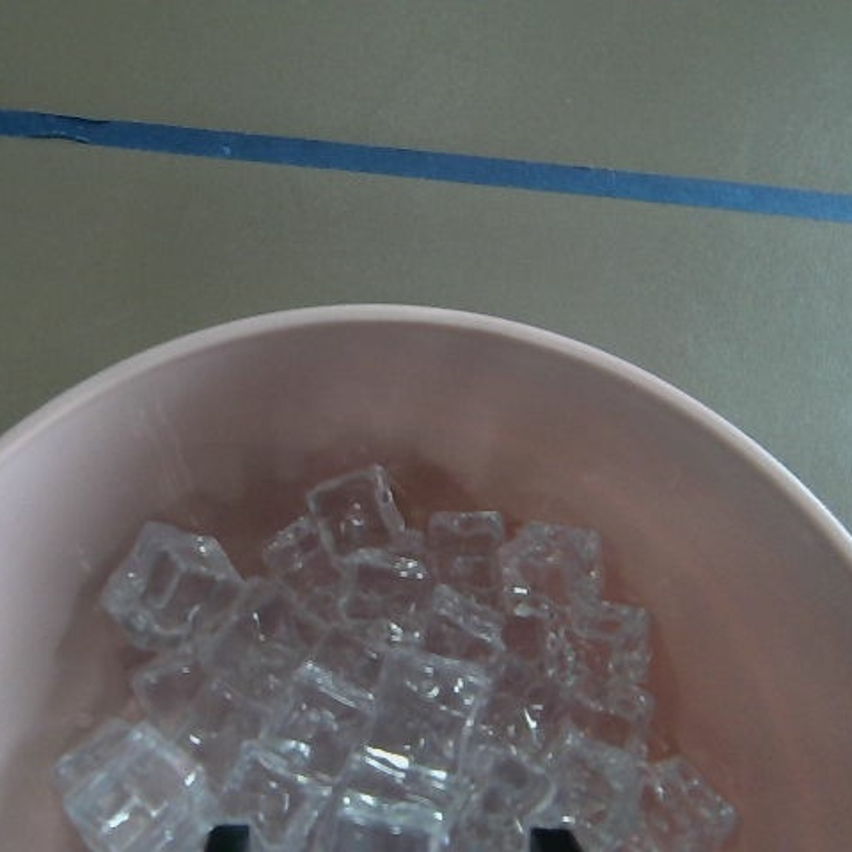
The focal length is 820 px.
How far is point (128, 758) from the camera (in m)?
0.18
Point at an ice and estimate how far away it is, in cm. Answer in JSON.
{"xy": [178, 584], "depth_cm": 20.0}
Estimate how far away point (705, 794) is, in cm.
18.9
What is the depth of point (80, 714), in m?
0.20
